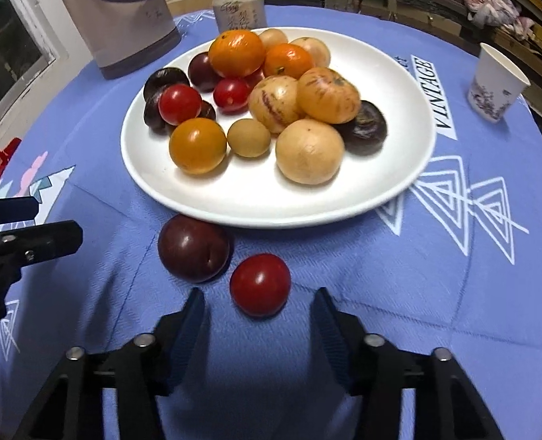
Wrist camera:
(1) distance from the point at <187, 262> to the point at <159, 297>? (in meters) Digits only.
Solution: 0.045
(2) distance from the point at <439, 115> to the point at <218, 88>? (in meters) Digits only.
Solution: 0.219
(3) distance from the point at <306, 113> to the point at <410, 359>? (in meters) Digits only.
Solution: 0.143
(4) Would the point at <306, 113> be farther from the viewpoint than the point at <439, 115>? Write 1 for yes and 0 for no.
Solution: 0
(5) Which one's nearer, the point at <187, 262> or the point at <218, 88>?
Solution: point at <187, 262>
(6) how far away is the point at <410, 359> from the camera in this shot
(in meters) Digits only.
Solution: 0.067
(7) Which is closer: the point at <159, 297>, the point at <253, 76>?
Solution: point at <159, 297>
